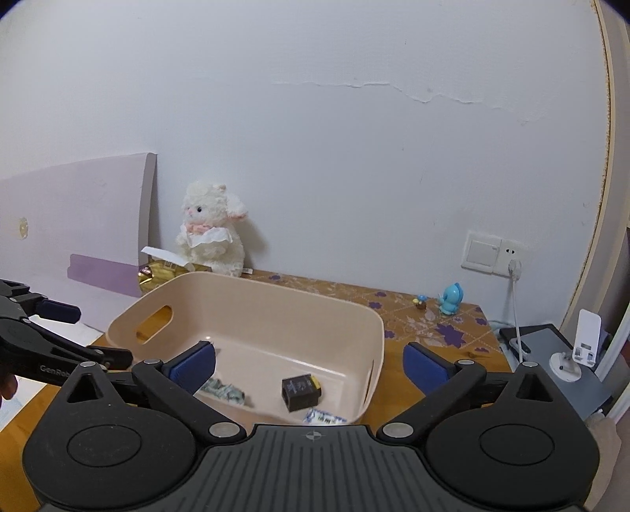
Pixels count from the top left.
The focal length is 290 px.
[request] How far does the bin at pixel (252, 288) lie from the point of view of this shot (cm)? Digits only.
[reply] 39.8
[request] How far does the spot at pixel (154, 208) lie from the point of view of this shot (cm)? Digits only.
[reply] 68.8
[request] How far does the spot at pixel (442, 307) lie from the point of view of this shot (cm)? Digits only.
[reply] 58.9
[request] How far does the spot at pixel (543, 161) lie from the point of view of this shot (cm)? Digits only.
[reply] 47.0
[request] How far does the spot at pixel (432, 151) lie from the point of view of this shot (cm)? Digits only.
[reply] 52.6
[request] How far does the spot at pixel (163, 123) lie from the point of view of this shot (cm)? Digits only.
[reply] 58.8
